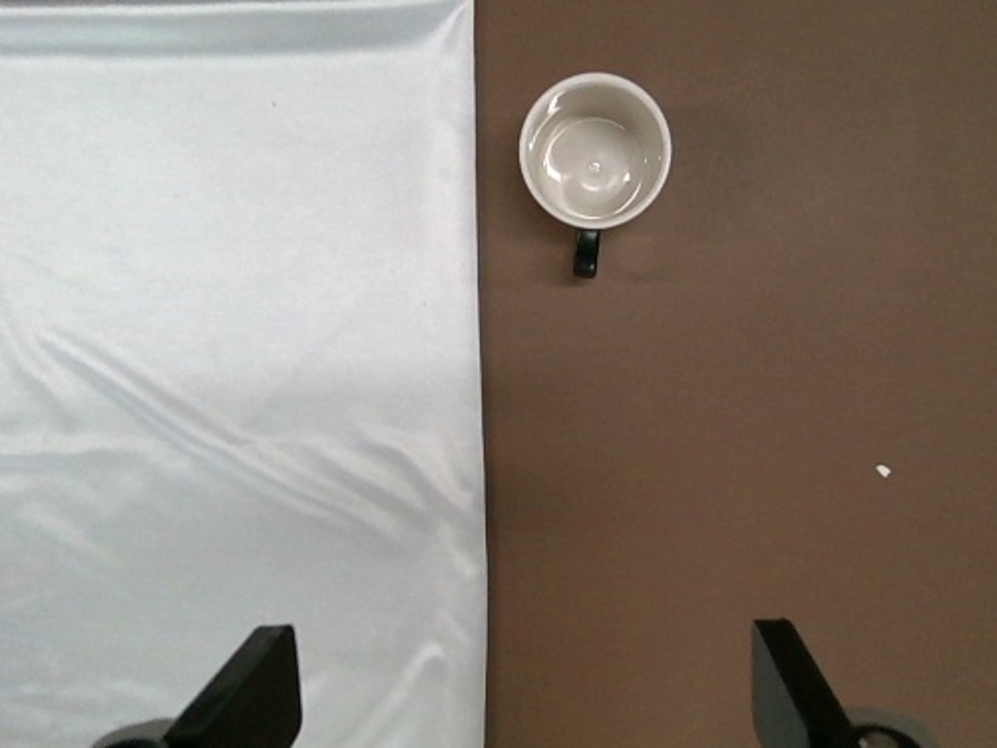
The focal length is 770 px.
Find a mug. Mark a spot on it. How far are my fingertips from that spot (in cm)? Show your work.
Where the fingertips would meet: at (527, 633), depth ≈ 16.4 cm
Mug: at (596, 164), depth ≈ 56.1 cm
Forward = object depth - fingertip depth = 56.1 - 16.4 = 39.7 cm
Right of the fingertips ≈ 2.4 cm
Down from the fingertips ≈ -19.8 cm
Total distance = sqrt(forward^2 + right^2 + down^2) = sqrt(39.7^2 + 2.4^2 + (-19.8)^2) = 44.4 cm
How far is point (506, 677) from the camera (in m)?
0.605
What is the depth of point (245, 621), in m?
0.607
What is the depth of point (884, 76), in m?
0.553
